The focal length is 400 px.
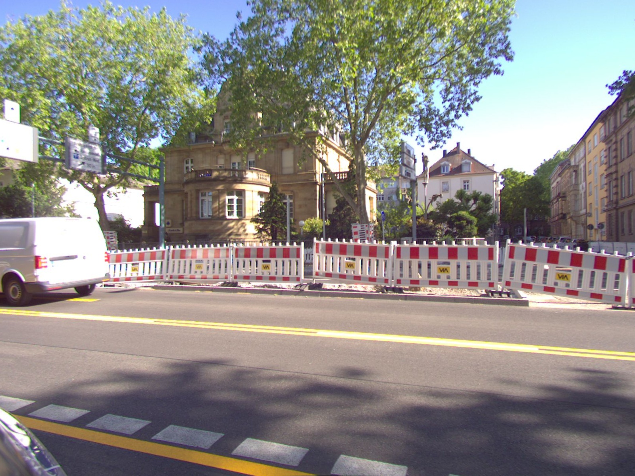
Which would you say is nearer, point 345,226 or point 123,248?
point 123,248

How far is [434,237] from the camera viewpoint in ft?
86.5

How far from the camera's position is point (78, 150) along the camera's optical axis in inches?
893

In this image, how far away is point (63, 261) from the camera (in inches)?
336

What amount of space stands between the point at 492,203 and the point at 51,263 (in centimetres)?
3295

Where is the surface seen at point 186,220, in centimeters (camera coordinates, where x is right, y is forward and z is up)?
(-1165, 3591, 151)

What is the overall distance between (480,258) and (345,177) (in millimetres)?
27057

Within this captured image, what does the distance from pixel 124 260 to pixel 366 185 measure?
16277 millimetres

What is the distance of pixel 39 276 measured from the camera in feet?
29.7

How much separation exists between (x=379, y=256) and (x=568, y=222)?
244 feet

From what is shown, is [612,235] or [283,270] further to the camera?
[612,235]

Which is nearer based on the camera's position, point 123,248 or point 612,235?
point 123,248

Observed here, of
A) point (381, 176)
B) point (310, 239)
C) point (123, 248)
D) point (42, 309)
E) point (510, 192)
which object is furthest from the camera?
point (510, 192)

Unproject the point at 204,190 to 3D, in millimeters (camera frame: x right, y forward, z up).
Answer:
(-9384, 33426, 3890)

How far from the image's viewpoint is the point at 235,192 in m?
33.8

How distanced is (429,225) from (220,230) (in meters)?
16.8

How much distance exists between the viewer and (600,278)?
647 inches

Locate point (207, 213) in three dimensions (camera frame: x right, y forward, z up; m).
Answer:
(-9.22, 33.78, 2.05)

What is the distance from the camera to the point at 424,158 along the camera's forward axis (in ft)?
94.7

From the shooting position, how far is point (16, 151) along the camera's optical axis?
19.7m

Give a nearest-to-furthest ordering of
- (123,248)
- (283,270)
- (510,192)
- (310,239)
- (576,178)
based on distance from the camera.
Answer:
(123,248)
(283,270)
(310,239)
(576,178)
(510,192)

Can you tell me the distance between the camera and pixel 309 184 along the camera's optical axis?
114 feet

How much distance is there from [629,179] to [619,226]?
5.33 m
